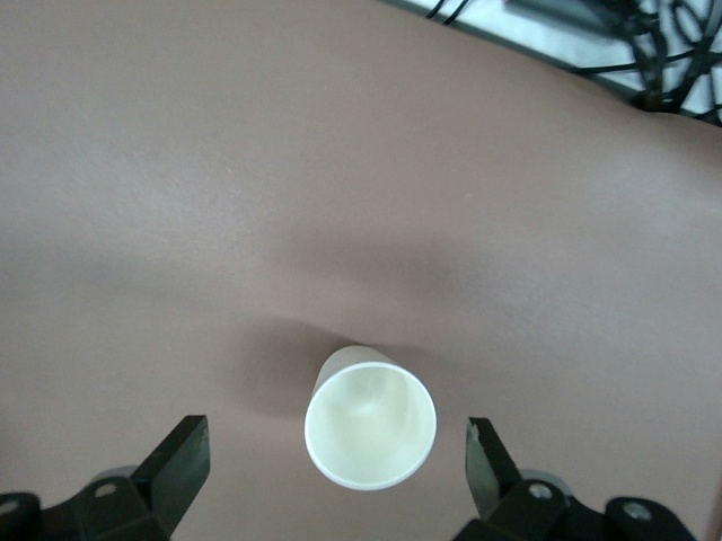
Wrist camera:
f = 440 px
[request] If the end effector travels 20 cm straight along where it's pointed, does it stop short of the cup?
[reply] No.
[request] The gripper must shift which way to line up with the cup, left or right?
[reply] right
